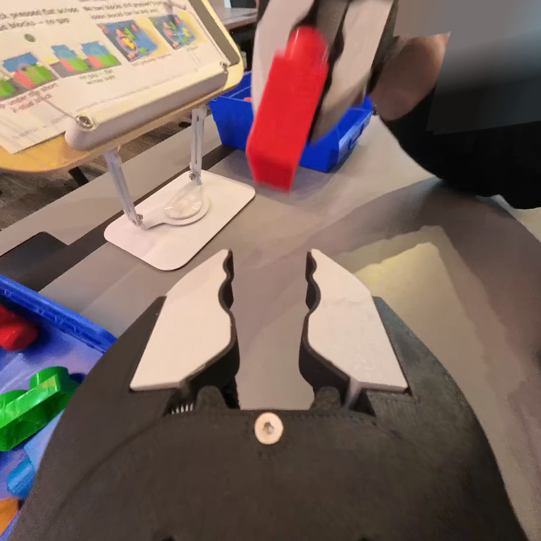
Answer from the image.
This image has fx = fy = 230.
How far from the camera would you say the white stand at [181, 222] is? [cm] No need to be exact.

36

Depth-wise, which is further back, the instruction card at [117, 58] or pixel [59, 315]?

instruction card at [117, 58]

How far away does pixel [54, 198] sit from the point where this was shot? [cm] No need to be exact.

173

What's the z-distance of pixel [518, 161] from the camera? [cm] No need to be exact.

29

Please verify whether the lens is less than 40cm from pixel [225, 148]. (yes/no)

No

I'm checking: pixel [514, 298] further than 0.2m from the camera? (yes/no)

Yes

